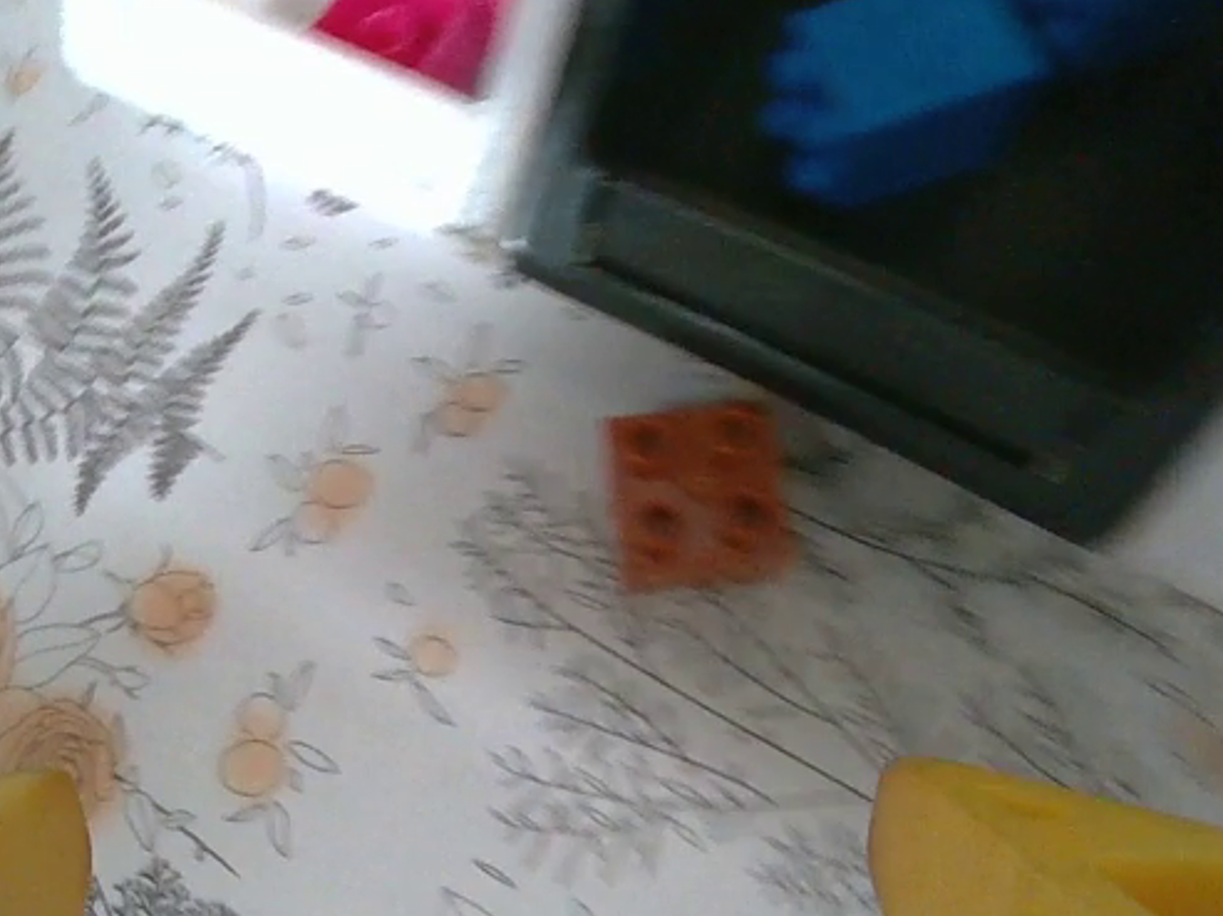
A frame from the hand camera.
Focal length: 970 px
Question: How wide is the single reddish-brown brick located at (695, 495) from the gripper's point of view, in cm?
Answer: Best guess: 3.2 centimeters.

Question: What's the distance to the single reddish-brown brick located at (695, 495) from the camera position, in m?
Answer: The camera is 0.181 meters from the single reddish-brown brick located at (695, 495).

